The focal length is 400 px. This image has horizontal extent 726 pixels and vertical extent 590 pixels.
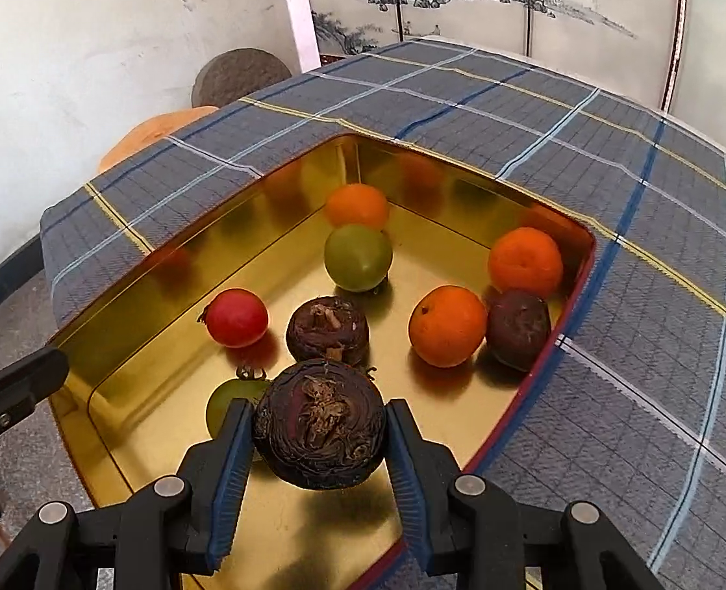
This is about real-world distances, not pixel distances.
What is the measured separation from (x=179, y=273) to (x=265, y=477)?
11.9cm

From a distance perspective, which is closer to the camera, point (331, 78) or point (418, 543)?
point (418, 543)

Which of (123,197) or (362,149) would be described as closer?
(362,149)

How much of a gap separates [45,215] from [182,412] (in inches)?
13.25

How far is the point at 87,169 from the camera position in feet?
4.024

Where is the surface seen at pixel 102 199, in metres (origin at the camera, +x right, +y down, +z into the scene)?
(-0.257, -0.099, 0.330)

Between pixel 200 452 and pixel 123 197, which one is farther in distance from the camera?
pixel 123 197

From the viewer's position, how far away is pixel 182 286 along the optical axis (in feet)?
0.688

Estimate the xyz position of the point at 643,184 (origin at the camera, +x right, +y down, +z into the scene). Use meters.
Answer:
(0.253, -0.099, 0.282)

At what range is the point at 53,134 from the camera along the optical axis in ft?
3.453

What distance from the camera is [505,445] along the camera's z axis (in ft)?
0.523

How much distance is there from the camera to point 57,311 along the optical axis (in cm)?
23.3

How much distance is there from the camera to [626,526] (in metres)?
0.125

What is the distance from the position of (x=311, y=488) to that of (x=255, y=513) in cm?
6.5

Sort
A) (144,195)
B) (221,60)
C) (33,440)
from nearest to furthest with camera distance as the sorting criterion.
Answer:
(144,195) → (33,440) → (221,60)

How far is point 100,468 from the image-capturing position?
0.433 ft

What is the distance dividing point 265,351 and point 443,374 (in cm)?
9.1

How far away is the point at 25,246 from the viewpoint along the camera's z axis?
115.3 cm

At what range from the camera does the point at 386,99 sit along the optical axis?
1.312ft

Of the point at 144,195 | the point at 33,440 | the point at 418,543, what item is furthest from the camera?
the point at 33,440

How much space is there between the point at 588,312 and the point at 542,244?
0.177 ft

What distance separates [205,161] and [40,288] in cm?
135.8

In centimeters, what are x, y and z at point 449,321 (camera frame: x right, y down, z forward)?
(3.7, 1.1, 16.8)
